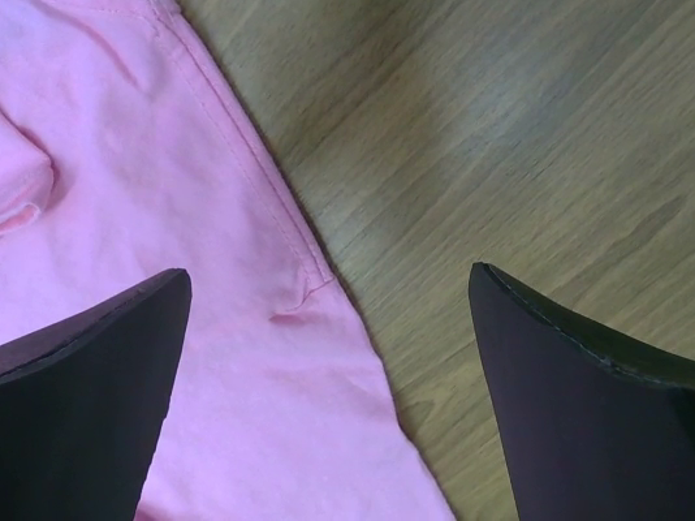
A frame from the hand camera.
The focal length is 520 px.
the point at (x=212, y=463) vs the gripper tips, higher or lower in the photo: lower
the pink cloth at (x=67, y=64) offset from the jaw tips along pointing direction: 69 mm
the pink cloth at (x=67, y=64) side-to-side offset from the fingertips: 89 mm to the left
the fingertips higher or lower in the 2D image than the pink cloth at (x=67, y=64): lower
